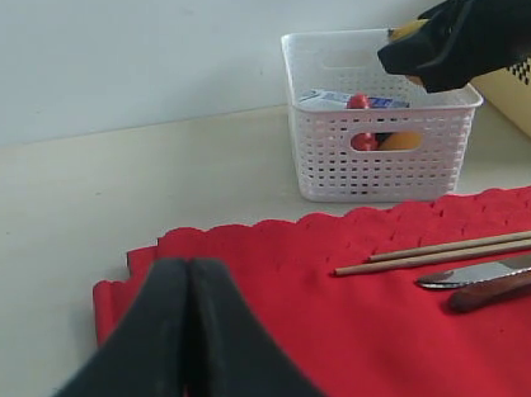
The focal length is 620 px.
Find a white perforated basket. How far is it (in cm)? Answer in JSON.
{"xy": [337, 61], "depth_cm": 73.3}
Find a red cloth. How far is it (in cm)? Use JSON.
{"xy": [489, 387], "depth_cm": 35.0}
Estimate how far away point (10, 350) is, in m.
0.417
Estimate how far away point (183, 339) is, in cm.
9.4
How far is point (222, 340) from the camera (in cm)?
8.6
